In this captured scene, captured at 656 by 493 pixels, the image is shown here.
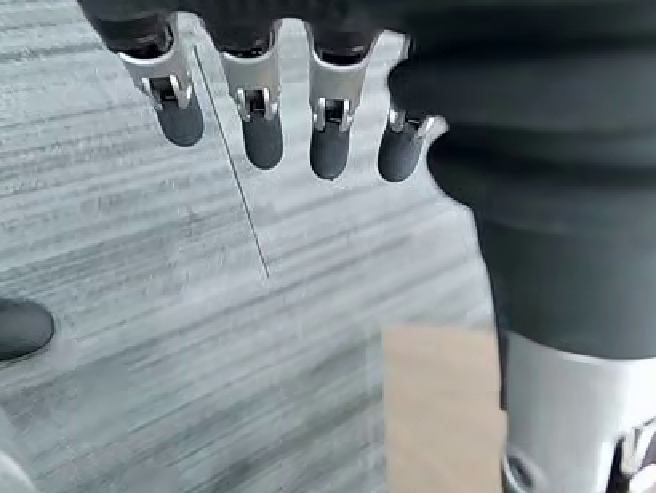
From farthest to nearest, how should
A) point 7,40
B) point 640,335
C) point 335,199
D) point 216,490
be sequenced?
point 335,199 → point 216,490 → point 7,40 → point 640,335

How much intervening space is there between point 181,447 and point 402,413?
299 millimetres

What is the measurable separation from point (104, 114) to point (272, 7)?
57.9cm

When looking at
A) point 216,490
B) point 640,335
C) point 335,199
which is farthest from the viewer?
point 335,199

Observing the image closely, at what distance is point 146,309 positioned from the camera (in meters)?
0.59

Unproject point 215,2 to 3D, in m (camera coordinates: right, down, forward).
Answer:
(-0.018, -0.038, 0.081)

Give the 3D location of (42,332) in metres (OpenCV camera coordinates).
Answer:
(-0.311, 0.093, 0.519)

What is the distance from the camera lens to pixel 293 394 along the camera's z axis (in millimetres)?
686

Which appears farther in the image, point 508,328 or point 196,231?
point 196,231

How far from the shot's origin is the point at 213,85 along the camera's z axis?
2.197 ft

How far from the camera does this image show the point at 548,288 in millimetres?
66

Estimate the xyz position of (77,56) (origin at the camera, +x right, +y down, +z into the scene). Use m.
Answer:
(-0.287, -0.216, 0.577)

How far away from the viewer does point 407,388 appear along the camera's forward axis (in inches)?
26.55

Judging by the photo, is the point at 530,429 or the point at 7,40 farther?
the point at 7,40

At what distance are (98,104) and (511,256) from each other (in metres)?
0.61

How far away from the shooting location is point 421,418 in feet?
2.14

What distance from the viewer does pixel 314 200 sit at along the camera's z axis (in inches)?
28.83

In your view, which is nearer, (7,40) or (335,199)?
(7,40)

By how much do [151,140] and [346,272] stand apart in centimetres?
32.7

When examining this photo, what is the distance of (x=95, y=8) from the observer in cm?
9.2

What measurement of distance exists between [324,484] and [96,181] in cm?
51.1

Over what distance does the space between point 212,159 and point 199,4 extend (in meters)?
0.59

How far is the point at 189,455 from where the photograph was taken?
0.60 metres
